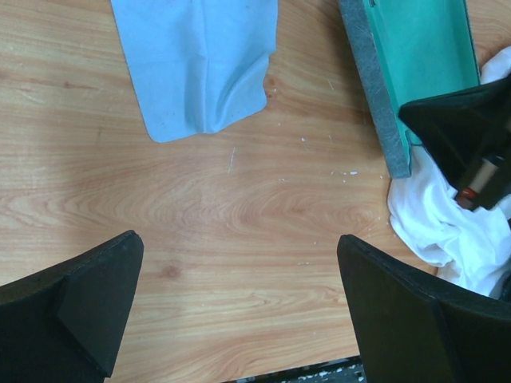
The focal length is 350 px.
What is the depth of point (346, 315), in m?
0.380
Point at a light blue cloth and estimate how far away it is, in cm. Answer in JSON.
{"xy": [199, 43], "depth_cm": 25.3}
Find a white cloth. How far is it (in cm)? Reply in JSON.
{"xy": [460, 238], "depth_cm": 40.3}
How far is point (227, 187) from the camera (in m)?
0.289
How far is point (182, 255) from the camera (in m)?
0.285
